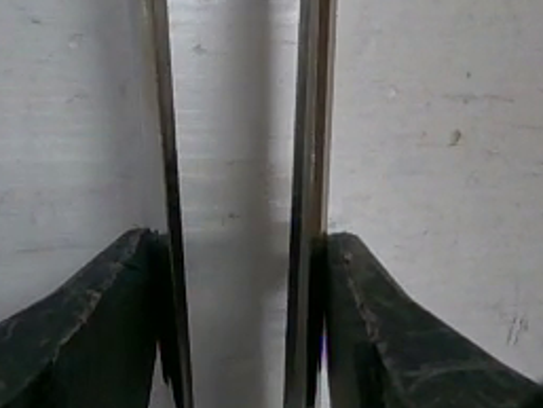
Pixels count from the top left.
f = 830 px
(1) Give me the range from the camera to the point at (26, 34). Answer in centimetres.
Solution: 13.9 centimetres
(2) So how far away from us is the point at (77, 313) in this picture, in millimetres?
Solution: 103 millimetres
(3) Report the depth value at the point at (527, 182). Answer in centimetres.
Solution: 17.2 centimetres
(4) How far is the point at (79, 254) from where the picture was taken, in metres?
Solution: 0.150 metres
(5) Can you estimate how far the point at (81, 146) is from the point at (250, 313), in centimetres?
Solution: 4.6 centimetres
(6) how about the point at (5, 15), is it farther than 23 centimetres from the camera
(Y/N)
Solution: N
